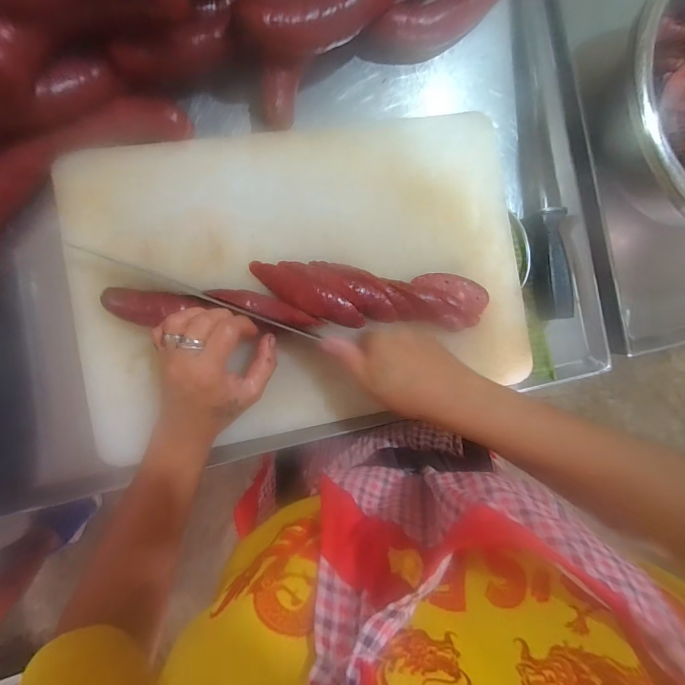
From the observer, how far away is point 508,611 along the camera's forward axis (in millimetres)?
185

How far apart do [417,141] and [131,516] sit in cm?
42.9

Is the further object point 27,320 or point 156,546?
point 27,320

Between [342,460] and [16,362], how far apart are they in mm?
375

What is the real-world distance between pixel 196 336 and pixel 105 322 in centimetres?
11.7

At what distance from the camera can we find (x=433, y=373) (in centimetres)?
29.7

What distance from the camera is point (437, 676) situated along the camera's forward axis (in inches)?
6.38

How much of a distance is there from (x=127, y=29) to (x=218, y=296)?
230 mm

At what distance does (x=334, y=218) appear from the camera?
37.3cm

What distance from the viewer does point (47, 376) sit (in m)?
0.46

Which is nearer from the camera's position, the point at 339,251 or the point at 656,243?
the point at 339,251

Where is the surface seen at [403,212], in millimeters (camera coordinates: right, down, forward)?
(63, -135, 376)

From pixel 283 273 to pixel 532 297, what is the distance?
28.1cm

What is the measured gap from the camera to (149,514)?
12.25 inches

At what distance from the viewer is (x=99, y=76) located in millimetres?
323

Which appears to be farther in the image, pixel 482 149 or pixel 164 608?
pixel 482 149

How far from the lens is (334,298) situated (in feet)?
1.14

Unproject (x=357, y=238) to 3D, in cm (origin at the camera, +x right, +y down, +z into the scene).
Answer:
(1.6, -10.8, 37.6)

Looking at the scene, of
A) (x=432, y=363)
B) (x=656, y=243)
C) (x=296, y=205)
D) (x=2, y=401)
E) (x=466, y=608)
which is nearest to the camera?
(x=466, y=608)

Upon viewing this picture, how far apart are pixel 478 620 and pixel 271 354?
0.23 m

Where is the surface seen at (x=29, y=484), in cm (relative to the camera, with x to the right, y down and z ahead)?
(-34.2, 15.2, 42.5)

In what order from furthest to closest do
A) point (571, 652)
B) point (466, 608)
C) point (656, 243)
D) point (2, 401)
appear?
point (656, 243) → point (2, 401) → point (466, 608) → point (571, 652)

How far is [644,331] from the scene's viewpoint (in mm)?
659
